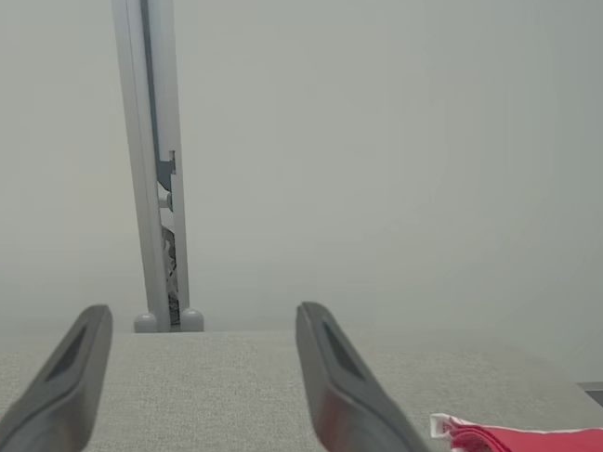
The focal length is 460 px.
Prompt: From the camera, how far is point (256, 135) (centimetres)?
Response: 67.0 centimetres

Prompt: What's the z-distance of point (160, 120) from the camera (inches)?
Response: 25.3 inches

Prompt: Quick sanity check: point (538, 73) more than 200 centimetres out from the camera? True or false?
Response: false

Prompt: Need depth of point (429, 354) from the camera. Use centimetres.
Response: 43.8 centimetres

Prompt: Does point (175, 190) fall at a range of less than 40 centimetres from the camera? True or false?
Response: false

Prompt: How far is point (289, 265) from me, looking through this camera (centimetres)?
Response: 73.8 centimetres

